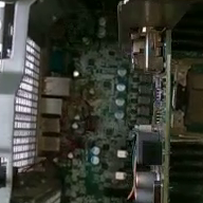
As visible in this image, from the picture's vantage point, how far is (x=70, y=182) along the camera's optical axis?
1.332ft

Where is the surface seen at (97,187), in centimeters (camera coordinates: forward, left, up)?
(40.2, 0.3, -8.5)

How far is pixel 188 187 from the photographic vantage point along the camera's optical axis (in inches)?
15.44

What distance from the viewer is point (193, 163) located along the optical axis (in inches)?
15.42

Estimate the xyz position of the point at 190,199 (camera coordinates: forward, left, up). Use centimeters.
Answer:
(39.1, -8.6, -9.4)

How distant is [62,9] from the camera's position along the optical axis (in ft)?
1.168

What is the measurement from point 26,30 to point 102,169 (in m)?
0.174

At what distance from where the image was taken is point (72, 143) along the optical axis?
0.405 metres

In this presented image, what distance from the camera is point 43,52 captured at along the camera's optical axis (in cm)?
39.0

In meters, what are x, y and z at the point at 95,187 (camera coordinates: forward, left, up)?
(0.403, 0.006, -0.085)

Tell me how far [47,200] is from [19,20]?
14.6 cm

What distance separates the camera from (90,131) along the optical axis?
406 millimetres

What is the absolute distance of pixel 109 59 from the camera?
411 mm

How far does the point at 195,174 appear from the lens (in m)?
0.391

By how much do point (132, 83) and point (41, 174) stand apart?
0.122 metres
